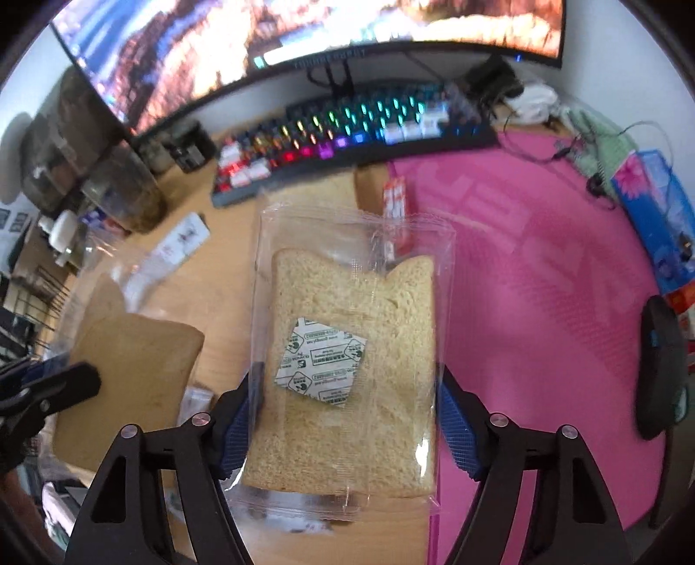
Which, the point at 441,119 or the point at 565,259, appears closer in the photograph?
the point at 565,259

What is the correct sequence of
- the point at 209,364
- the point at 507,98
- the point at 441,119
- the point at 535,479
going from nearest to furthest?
the point at 535,479 → the point at 209,364 → the point at 441,119 → the point at 507,98

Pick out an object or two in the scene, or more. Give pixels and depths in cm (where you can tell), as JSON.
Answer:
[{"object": "pink mat", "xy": [543, 270], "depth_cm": 16.1}, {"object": "blue tissue box", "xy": [656, 209]}, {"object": "black mouse", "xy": [663, 370]}]

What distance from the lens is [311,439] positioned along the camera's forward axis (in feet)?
0.28

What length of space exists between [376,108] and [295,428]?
0.964 feet

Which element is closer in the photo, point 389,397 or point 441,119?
point 389,397

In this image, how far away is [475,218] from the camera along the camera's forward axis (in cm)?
19.1

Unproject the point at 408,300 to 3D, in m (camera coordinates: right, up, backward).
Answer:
(0.025, -0.003, -0.104)

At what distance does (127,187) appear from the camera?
223 millimetres

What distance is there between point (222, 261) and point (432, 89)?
0.983 ft

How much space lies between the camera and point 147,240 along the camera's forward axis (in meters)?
0.28

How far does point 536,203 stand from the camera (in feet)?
0.61

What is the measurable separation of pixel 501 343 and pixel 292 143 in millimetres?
266

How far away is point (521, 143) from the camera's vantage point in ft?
0.72

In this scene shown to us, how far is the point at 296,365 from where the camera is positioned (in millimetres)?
94

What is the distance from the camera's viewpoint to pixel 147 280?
0.23m

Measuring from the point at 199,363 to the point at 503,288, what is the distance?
24.0 cm

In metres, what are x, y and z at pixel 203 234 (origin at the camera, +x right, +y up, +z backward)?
(-0.152, 0.063, -0.254)
